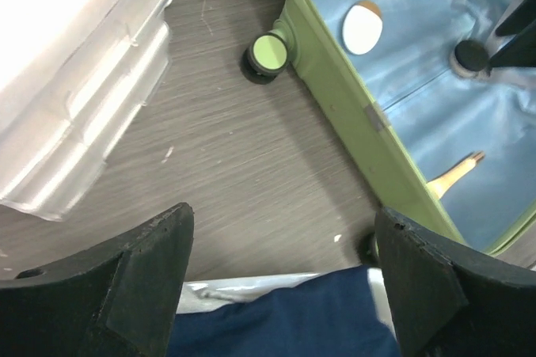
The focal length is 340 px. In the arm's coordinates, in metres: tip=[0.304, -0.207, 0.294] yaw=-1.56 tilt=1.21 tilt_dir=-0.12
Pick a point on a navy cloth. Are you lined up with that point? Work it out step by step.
Navy cloth: pixel (313, 319)
Spot straight below the gripper: (209, 254)
Error right in the picture ≈ 0.079 m
Error up in the picture ≈ -0.061 m
Picture right, in the arm's axes = (cos(yaw), sin(yaw)) = (cos(-1.56), sin(-1.56)) = (0.011, -1.000)
Picture up, in the arm's axes = (-sin(yaw), cos(yaw)) = (1.000, 0.011)
Move = error right × picture right + error up × picture up = 0.079 × (0.011, -1.000) + (-0.061) × (1.000, 0.011) = (-0.060, -0.080) m
Goal = tip + move = (0.304, -0.207) + (-0.060, -0.080) = (0.244, -0.287) m
Distance to move = √((-0.060)² + (-0.080)²) = 0.100 m
Lined up (within 0.02 m)? 0.100 ≥ 0.02, so no
